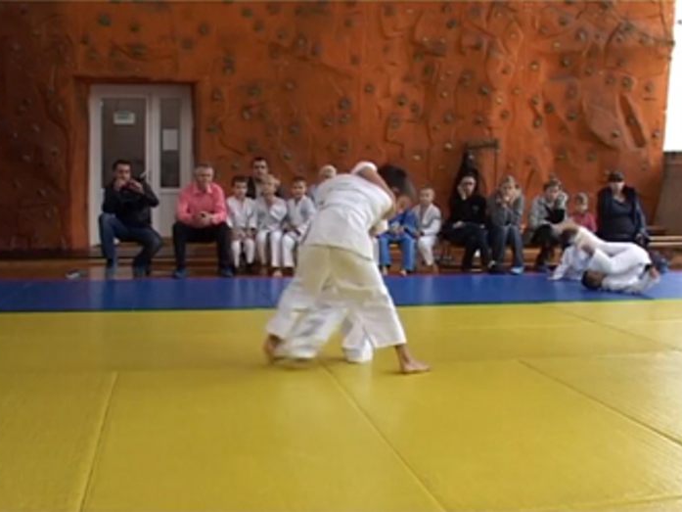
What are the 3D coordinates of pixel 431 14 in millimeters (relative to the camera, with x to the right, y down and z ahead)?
(1401, -3722, 12020)

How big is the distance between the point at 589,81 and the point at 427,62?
280 cm

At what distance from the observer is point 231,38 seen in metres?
11.4

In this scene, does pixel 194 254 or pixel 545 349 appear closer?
pixel 545 349

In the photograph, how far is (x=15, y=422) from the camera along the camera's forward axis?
315cm

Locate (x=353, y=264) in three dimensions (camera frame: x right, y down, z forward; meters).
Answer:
(0.07, 0.05, 4.10)

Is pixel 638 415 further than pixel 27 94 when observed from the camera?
No

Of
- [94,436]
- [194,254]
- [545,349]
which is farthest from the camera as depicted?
[194,254]

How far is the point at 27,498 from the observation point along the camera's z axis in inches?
94.8

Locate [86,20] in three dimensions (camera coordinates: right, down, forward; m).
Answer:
(-3.60, -3.33, 11.02)

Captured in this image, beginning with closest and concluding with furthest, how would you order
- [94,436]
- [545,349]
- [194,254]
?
[94,436] → [545,349] → [194,254]

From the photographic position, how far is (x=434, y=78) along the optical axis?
1207 cm

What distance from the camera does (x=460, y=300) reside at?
687cm

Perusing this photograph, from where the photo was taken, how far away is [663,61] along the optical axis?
1300 cm

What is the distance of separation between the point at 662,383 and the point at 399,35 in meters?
8.96

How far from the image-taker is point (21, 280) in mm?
7990

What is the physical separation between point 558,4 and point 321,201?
385 inches

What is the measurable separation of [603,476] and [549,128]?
10.7m

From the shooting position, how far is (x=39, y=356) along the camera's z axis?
4.40 meters

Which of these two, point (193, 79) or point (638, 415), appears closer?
point (638, 415)

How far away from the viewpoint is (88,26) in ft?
36.1

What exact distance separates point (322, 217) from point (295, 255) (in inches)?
181

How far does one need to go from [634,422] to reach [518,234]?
6113 millimetres
